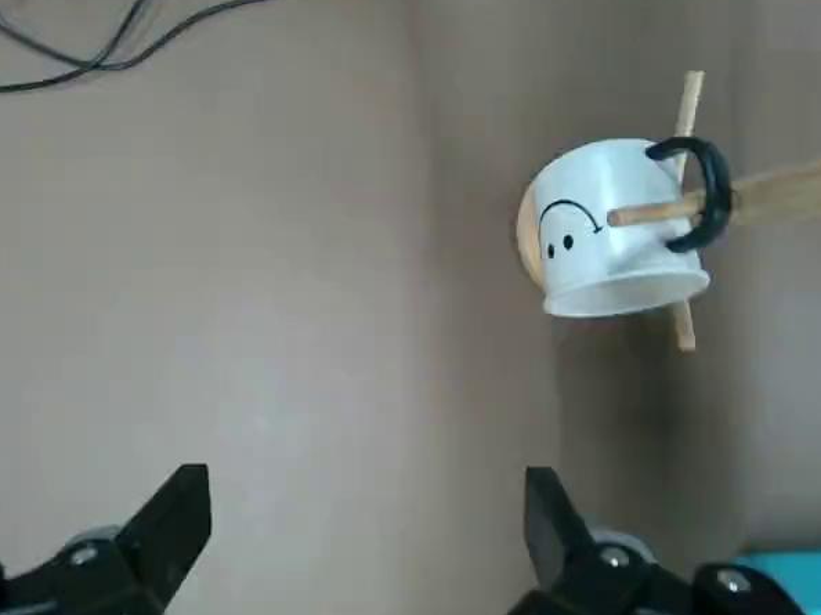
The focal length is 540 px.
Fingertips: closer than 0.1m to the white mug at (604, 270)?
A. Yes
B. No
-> B. No
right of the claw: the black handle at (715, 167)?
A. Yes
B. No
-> A. Yes
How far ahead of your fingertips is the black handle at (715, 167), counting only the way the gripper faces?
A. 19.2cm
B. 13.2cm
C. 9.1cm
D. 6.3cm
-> B. 13.2cm
